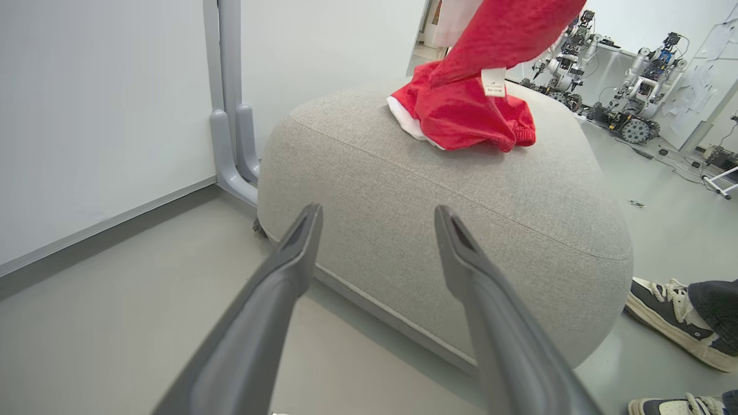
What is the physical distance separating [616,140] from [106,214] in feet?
11.023

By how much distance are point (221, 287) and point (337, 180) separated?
332 mm

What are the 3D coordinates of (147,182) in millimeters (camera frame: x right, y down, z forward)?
(-432, -30, 537)

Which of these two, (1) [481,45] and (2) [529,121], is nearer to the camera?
(1) [481,45]

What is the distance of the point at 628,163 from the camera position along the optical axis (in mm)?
1935

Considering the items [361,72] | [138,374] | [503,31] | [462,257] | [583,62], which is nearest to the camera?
[462,257]

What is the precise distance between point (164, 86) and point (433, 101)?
1.549 ft

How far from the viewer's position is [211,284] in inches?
20.68

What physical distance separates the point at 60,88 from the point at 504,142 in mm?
613

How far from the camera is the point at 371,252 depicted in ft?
1.305

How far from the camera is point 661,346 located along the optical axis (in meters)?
0.636

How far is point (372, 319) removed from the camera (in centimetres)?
54.0

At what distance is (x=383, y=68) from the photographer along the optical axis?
1153mm

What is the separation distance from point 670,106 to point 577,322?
372.8cm

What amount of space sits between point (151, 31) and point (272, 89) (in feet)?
0.973

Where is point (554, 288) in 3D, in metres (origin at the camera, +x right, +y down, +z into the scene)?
(0.207, 0.102, 0.311)

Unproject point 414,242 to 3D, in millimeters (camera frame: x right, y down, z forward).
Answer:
(57, 57, 359)

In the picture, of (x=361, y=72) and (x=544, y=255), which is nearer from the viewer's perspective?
(x=544, y=255)

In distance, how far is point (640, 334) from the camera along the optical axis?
25.83 inches

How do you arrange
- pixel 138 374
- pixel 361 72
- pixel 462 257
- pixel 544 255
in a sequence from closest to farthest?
1. pixel 462 257
2. pixel 544 255
3. pixel 138 374
4. pixel 361 72

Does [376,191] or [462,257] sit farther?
[376,191]

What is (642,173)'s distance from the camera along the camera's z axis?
71.19 inches

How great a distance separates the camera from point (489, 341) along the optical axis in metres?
0.062
